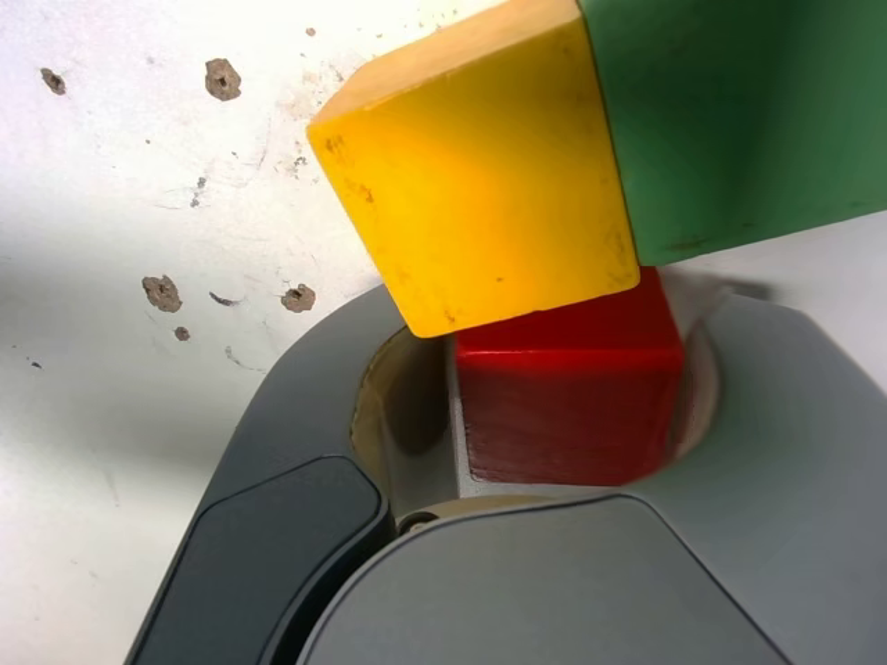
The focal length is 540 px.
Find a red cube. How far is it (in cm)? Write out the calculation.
Location: (568, 403)
Edges: (466, 434), (684, 357)
Size in pixels = √((684 - 466)² + (434 - 357)²) = 231 px
True size ≈ 4.6 cm
Depth = focal length × true size / size in pixels = 540 × 4.6 / 231 = 10.8 cm
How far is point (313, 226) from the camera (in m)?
0.132
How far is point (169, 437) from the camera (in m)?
0.192
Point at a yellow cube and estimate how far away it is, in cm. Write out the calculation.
Location: (480, 175)
Edges: (340, 200), (609, 135)
Size in pixels = √((609 - 340)² + (200 - 135)²) = 277 px
True size ≈ 4.0 cm
Depth = focal length × true size / size in pixels = 540 × 4.0 / 277 = 7.8 cm
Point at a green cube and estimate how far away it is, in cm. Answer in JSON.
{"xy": [736, 111], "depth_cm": 6.8}
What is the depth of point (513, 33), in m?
0.071
